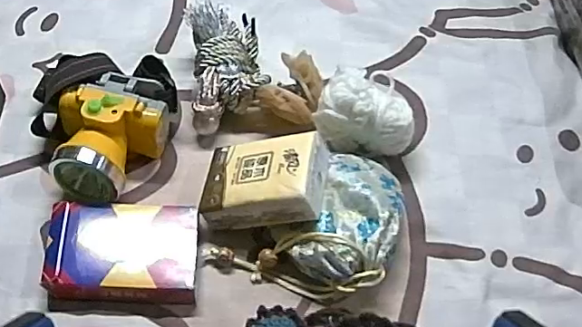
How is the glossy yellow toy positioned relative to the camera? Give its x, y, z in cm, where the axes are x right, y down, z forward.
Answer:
(-10.6, -1.8, 42.7)
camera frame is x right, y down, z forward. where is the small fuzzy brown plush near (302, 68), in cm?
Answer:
(1.8, -5.9, 46.9)
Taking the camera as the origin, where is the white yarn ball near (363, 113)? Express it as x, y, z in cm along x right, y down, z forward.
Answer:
(5.6, -2.6, 43.9)
